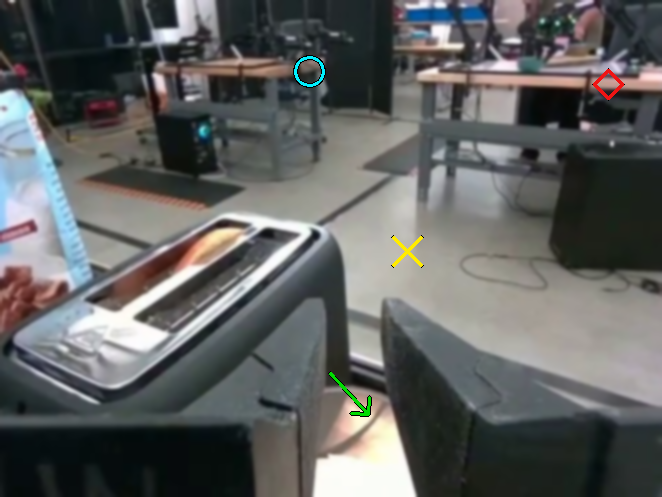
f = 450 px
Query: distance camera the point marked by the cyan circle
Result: 332 centimeters
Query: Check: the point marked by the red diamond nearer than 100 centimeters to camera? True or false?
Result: false
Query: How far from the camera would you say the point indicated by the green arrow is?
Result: 38 centimeters
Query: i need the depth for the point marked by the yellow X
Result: 238 centimeters
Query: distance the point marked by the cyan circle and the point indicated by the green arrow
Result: 329 centimeters
